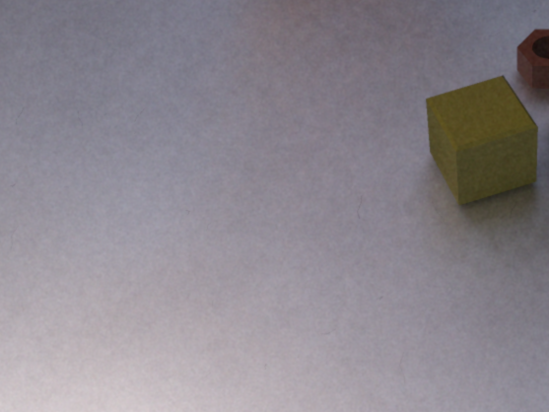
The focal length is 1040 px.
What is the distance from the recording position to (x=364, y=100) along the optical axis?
1.592 ft

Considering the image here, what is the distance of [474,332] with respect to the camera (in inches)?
15.30

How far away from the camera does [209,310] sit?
1.365 ft

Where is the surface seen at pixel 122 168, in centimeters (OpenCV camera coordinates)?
(-7.0, -1.8, 48.1)

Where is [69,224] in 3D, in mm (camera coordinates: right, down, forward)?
(-91, 8, 462)

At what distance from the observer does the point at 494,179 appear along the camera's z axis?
425 mm

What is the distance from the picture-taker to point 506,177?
1.396ft

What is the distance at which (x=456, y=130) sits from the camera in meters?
0.413

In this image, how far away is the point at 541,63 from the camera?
0.462 m

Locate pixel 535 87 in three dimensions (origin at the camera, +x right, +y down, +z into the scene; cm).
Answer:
(11.8, -5.4, 47.1)

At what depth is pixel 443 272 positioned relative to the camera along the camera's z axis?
41.0cm

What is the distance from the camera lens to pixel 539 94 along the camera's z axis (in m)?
0.469
